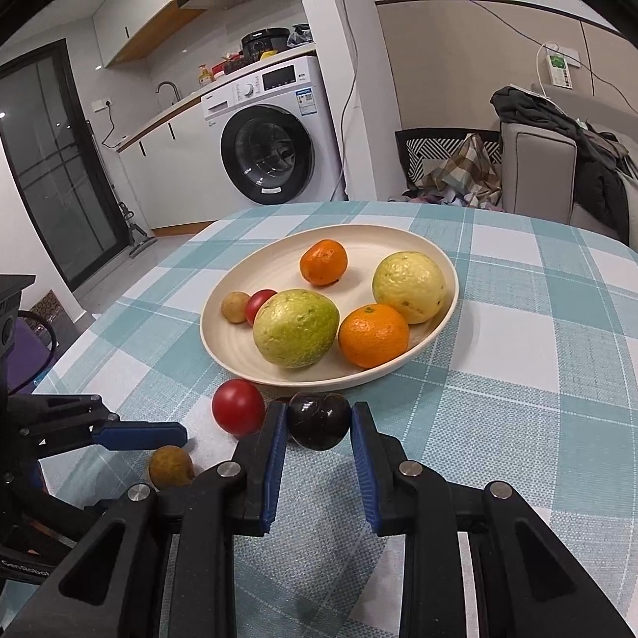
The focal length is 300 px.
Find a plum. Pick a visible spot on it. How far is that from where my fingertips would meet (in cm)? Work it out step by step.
Where the fingertips would meet: pixel (319, 422), depth: about 12.9 cm
Plum: pixel (318, 426), depth: about 11.4 cm
Forward = object depth - fingertip depth = 11.4 - 12.9 = -1.5 cm
Right of the fingertips: about -0.1 cm
Down from the fingertips: about -0.3 cm
Straight-line distance = sqrt(forward^2 + right^2 + down^2) = sqrt((-1.5)^2 + (-0.1)^2 + (-0.3)^2) = 1.5 cm
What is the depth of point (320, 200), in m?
1.172
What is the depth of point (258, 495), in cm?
7.2
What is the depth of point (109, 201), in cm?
172.8
